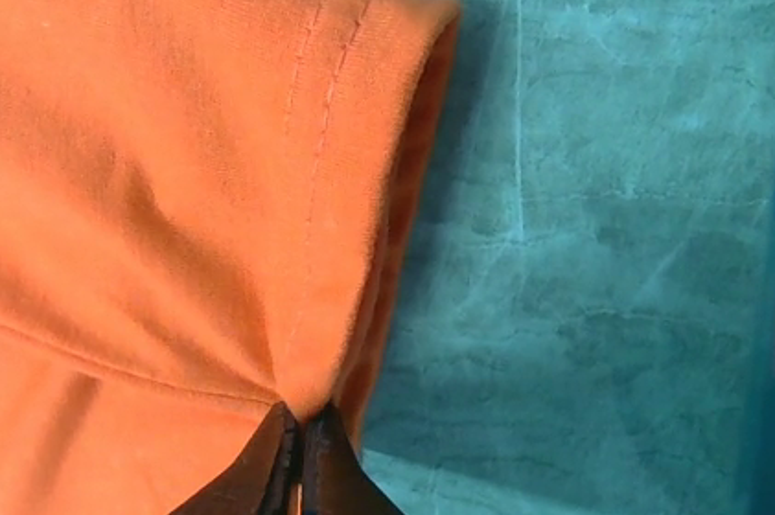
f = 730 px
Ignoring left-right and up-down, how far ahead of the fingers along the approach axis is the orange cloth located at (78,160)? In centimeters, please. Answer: Around 3.4 cm.
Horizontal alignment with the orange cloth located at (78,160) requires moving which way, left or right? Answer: Left.
